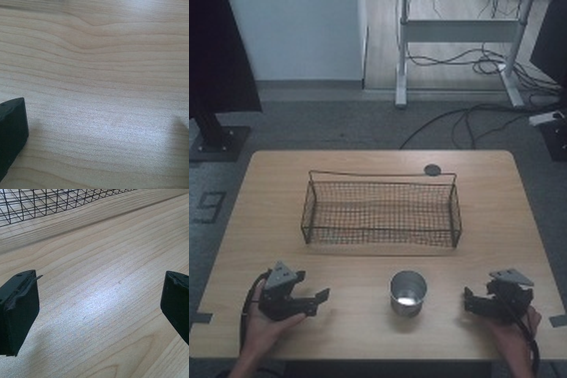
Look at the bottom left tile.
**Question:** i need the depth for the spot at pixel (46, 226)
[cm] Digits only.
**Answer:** 19.1

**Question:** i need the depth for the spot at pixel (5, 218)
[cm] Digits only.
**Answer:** 18.7

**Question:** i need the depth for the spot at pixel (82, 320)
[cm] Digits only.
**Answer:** 13.7

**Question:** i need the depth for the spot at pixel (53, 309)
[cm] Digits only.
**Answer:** 13.8

